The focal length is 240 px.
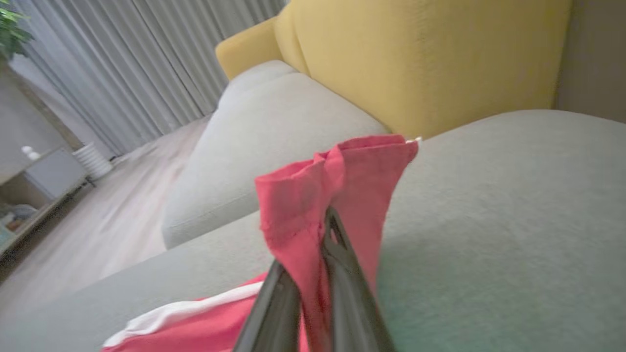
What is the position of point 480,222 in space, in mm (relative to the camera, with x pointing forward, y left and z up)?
(204, -143, -22)

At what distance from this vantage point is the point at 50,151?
6.819 feet

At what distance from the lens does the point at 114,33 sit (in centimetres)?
264.7

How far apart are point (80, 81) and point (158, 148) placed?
4.353 feet

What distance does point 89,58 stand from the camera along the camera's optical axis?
270.4 cm

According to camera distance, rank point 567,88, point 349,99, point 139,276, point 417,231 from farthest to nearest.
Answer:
point 349,99 → point 567,88 → point 139,276 → point 417,231

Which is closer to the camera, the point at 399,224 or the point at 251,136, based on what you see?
the point at 399,224

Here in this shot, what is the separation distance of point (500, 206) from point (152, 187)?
2.07m

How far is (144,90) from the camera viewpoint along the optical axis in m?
3.02

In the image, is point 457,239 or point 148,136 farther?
point 148,136

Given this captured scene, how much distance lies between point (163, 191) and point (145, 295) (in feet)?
5.16

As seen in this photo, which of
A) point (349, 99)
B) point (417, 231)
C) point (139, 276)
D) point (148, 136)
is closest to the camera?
point (417, 231)

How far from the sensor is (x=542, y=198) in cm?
20.3

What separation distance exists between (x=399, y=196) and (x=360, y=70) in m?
0.45

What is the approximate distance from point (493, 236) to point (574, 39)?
49.2 centimetres

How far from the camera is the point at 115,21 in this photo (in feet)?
8.51

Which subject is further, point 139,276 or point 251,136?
point 251,136

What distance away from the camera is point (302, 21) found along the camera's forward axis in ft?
3.40

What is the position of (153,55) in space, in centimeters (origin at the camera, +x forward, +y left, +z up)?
(284.7, 193.9, 171.0)

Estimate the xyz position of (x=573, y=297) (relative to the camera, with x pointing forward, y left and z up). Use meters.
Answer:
(0.141, -0.161, -0.063)

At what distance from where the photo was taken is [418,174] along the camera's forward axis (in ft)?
0.94

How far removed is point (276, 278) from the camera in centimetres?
7.3

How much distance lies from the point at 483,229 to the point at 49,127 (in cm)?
375.1
